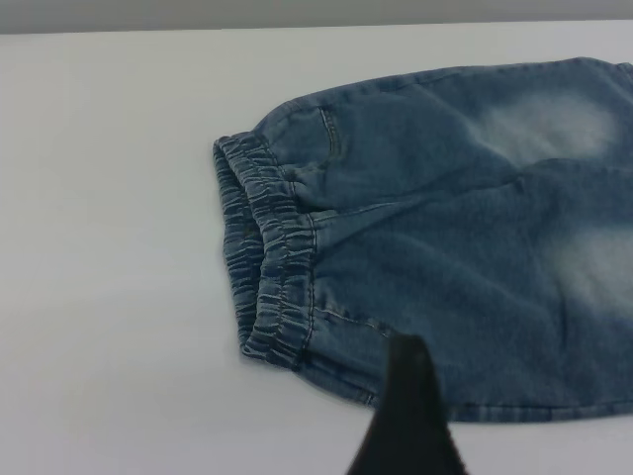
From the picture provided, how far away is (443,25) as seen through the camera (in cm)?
75.5

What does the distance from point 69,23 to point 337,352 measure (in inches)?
20.36

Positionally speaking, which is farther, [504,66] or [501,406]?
[504,66]

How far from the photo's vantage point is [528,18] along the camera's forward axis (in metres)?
0.816

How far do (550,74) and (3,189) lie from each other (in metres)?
0.567

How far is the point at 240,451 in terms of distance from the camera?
1.395 ft

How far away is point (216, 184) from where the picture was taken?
0.566m

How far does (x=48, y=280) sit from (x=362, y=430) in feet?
0.901

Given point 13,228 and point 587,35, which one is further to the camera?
point 587,35

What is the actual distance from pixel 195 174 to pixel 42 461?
0.900 ft

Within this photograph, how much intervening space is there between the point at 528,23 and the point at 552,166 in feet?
0.954

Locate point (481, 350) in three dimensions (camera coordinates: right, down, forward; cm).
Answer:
(12.1, 8.1, 46.7)

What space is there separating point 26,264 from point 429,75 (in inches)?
17.50

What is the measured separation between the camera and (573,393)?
18.25 inches

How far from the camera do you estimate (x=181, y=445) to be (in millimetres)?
424

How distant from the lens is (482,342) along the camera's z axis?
0.471 m

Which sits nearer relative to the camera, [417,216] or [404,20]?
[417,216]

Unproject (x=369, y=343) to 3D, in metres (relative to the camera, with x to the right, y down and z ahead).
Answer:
(0.035, 0.075, 0.460)

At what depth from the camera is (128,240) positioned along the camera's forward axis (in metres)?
0.520

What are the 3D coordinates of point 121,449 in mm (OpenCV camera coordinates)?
(-138, 141, 419)

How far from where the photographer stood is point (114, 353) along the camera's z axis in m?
0.459
